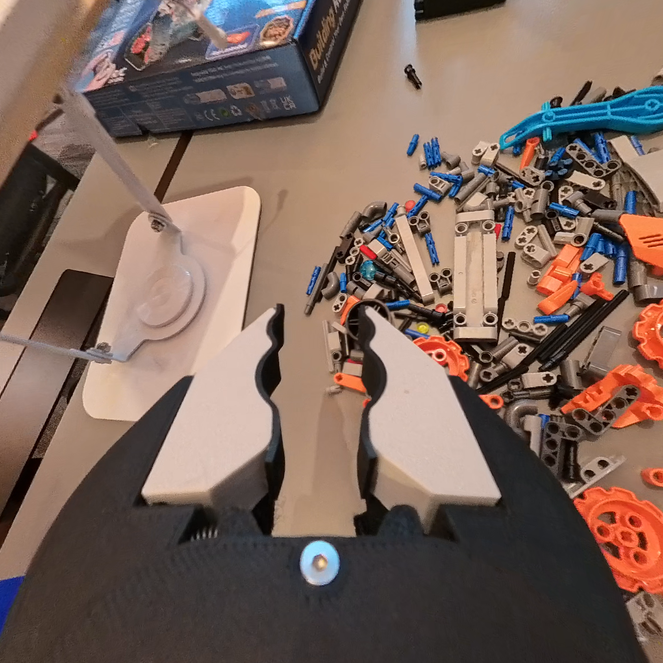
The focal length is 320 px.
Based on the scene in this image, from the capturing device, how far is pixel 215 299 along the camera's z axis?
27.7 centimetres

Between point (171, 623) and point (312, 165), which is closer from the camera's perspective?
point (171, 623)

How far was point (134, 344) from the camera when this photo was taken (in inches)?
11.14

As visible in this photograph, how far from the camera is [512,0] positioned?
27.7 cm

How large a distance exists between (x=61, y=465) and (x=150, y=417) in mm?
300

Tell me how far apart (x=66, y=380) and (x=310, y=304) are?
27.4 cm

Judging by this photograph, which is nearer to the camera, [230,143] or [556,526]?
[556,526]

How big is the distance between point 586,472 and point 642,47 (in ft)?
0.92

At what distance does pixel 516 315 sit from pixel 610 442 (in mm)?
79

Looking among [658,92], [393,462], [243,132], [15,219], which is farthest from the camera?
[15,219]

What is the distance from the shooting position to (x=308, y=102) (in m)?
0.30

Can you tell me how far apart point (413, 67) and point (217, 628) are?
380 mm

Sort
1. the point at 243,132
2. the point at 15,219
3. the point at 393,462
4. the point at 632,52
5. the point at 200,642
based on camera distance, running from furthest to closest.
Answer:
the point at 15,219
the point at 243,132
the point at 632,52
the point at 393,462
the point at 200,642

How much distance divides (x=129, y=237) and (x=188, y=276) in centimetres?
12.0

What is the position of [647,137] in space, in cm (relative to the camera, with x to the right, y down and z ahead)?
(19.5, -12.0, 20.8)

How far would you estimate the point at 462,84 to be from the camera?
0.27 m

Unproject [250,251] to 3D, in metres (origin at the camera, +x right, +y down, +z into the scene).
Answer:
(-0.073, -0.070, 0.281)

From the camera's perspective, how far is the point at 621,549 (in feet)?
0.46

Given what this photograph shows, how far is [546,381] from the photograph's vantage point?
17.9cm

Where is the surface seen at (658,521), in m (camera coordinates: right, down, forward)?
(0.141, 0.082, 0.139)

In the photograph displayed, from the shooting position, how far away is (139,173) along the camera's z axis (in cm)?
38.4

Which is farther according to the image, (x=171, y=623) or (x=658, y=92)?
(x=658, y=92)

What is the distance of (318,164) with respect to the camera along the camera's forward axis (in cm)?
29.2
